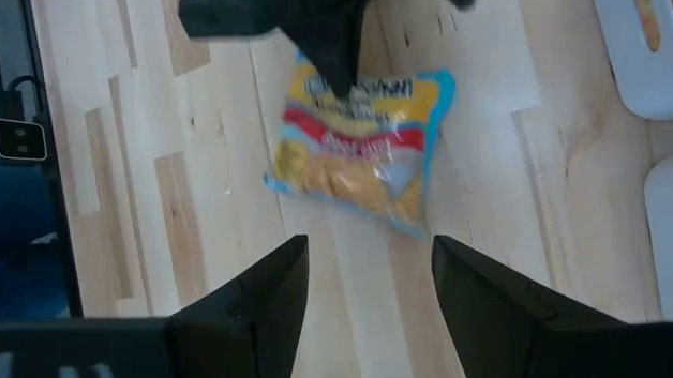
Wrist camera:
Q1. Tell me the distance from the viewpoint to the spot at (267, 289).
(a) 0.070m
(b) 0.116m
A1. a

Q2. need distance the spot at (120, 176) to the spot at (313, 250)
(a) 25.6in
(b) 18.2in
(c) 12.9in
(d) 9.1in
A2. d

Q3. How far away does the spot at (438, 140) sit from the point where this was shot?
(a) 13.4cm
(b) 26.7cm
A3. b

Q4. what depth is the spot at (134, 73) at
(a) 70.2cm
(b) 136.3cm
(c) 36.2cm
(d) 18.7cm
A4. c

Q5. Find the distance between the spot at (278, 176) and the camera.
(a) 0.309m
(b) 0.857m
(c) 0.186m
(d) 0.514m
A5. a

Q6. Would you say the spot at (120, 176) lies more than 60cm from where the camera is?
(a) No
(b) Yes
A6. a

